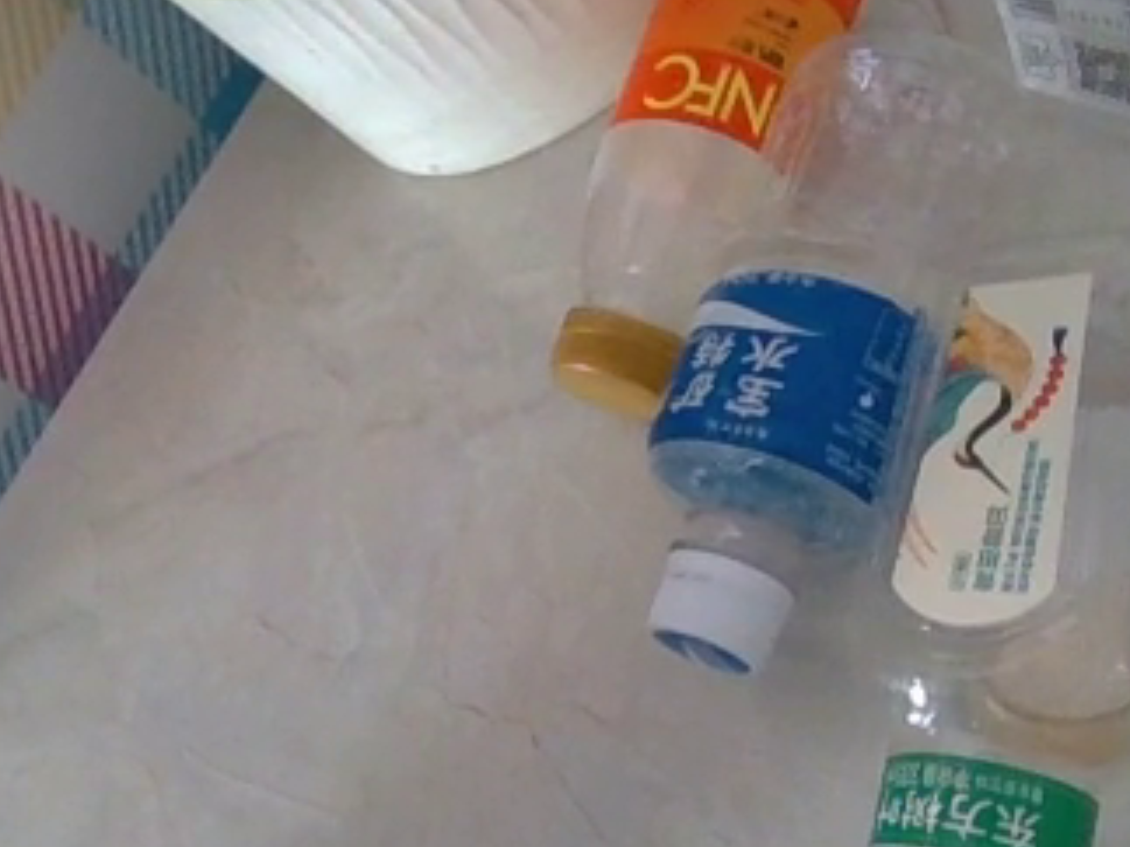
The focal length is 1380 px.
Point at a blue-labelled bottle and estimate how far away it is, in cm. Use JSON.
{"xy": [806, 362], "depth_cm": 31.5}
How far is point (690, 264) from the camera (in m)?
0.383
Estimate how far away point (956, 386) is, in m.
0.286
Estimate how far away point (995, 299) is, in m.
0.288
